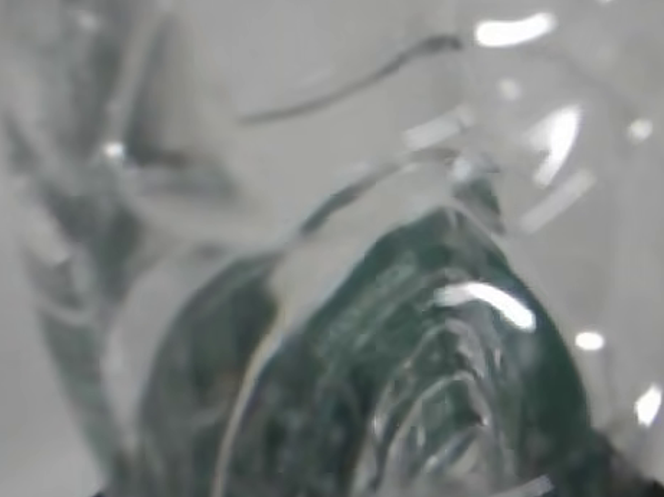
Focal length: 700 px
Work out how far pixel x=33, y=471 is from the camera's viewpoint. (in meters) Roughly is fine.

0.26

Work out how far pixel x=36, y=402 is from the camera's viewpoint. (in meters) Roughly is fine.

0.26

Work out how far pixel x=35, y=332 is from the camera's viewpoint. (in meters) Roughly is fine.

0.26

